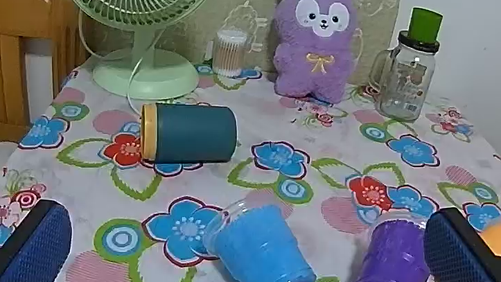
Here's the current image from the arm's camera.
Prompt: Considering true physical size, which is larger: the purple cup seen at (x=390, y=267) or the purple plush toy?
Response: the purple plush toy

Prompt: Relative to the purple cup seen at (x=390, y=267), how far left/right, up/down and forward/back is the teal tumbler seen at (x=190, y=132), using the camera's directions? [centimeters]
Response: 17.8 centimeters left, then 9.3 centimeters up, then 16.8 centimeters forward

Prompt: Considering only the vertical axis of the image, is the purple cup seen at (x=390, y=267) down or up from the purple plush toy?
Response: down

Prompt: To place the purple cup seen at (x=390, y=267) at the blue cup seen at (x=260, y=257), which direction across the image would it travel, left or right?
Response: left

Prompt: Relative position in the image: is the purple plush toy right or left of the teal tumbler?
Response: right

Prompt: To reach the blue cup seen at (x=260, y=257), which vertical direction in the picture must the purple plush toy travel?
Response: down

